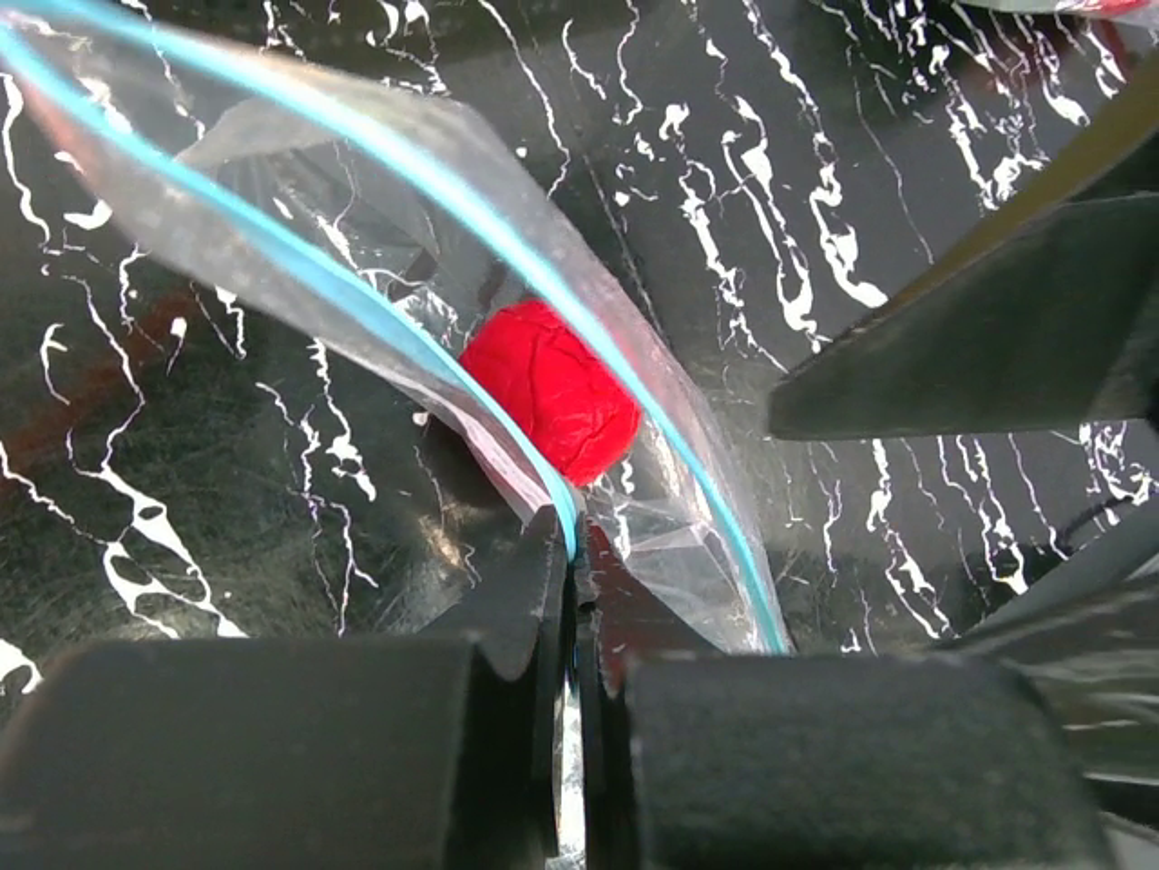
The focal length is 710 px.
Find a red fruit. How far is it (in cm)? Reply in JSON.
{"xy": [556, 390], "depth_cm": 22.7}
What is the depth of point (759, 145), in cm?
35.0
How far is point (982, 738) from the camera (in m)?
0.033
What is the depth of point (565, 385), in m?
0.228
